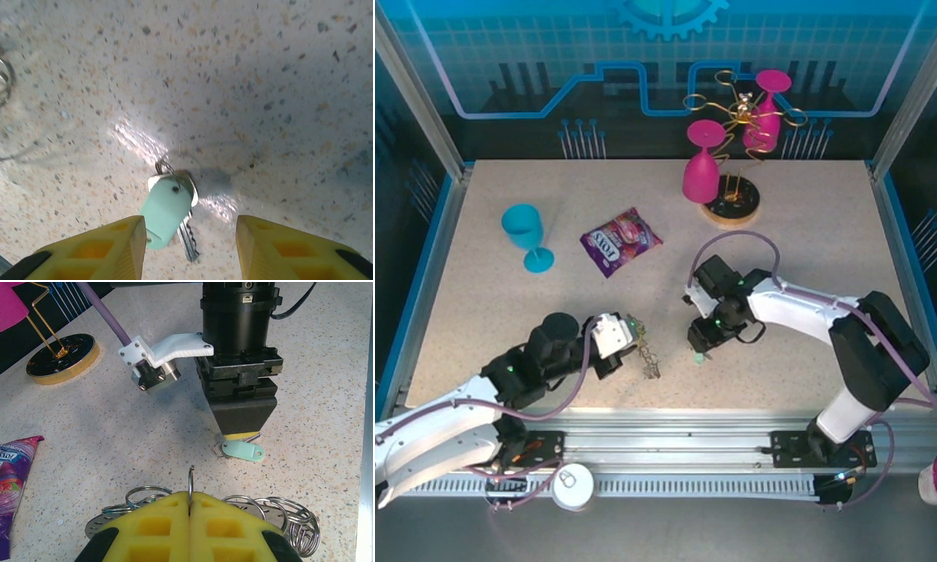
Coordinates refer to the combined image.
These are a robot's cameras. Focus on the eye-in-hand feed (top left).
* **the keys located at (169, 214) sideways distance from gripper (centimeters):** left 1
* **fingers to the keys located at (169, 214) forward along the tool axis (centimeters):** 2
